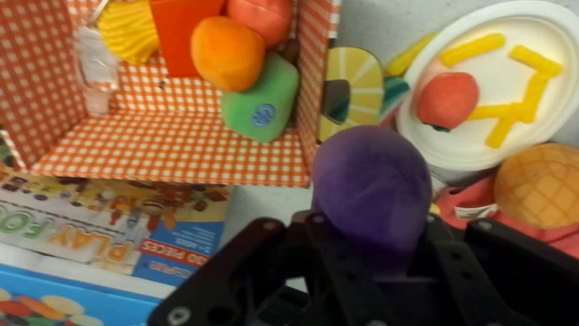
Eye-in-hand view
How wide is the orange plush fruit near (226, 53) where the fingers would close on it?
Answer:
5.5 cm
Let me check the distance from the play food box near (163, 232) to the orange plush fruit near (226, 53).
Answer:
18.3 cm
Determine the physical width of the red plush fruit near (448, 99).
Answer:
4.7 cm
